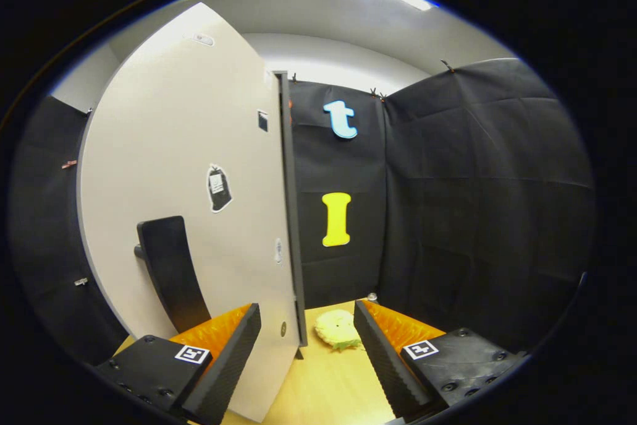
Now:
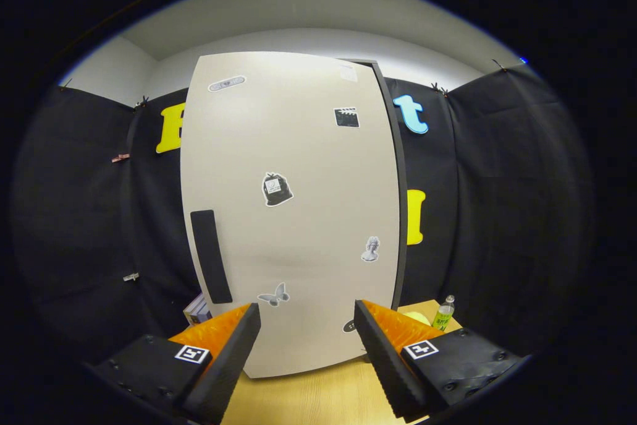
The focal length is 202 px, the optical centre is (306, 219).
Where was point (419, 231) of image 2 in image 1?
[345, 232]
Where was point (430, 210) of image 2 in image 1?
[357, 212]
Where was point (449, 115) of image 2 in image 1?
[383, 119]
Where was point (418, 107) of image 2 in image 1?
[349, 113]
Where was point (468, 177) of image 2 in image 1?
[397, 179]
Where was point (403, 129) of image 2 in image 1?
[330, 134]
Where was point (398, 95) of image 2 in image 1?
[330, 101]
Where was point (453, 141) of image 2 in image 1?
[384, 145]
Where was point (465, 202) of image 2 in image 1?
[393, 203]
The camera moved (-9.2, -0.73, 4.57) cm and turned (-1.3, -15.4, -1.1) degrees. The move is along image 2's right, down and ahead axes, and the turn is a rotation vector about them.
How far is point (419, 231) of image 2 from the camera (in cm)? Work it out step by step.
In image 1: (345, 232)
Lens distortion: too large to triangulate
Depth ~ 86.5 cm
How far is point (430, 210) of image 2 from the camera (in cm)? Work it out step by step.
In image 1: (357, 212)
Lens distortion: too large to triangulate
Depth ~ 84.7 cm
